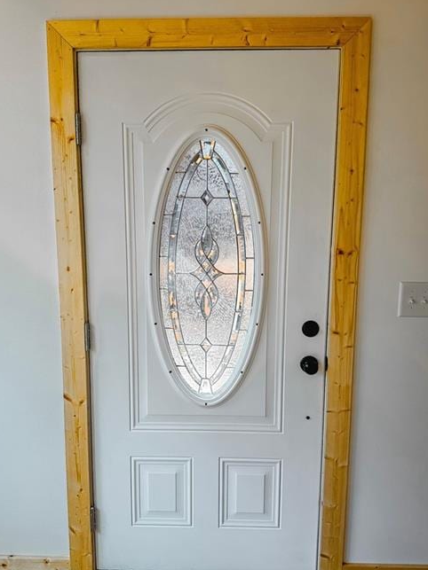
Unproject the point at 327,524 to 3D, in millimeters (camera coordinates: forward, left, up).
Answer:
(1652, -425, -902)

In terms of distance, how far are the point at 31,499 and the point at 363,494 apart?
127 centimetres

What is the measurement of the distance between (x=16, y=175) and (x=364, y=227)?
1.22 meters

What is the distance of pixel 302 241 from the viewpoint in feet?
5.13

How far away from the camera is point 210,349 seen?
63.9 inches

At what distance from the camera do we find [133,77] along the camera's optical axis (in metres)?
1.51

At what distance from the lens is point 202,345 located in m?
1.62

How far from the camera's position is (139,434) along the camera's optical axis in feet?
5.42

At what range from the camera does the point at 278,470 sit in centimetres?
166

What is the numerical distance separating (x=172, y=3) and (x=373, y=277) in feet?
3.68

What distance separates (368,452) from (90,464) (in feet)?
3.42

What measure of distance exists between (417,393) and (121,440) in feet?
3.63

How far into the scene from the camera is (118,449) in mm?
1660

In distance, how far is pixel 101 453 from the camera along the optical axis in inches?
65.3

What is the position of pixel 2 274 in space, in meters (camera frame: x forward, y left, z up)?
(1.59, 0.76, 0.04)

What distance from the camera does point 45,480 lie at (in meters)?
1.67

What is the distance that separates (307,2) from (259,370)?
1.23 meters

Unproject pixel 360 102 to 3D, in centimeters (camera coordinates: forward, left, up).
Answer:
(149, -48, 59)
